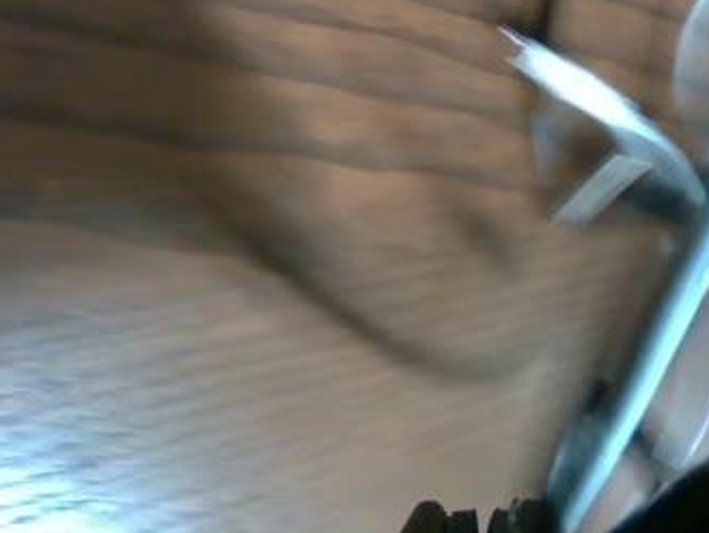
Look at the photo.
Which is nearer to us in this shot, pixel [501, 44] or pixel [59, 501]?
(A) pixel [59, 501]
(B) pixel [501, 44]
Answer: (A)
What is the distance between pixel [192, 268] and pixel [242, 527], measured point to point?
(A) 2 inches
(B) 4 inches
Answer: (A)
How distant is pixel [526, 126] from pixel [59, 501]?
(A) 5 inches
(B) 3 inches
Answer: (A)
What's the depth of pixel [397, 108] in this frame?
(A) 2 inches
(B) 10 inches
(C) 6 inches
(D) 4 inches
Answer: (C)
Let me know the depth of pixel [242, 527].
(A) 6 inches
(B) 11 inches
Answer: (A)
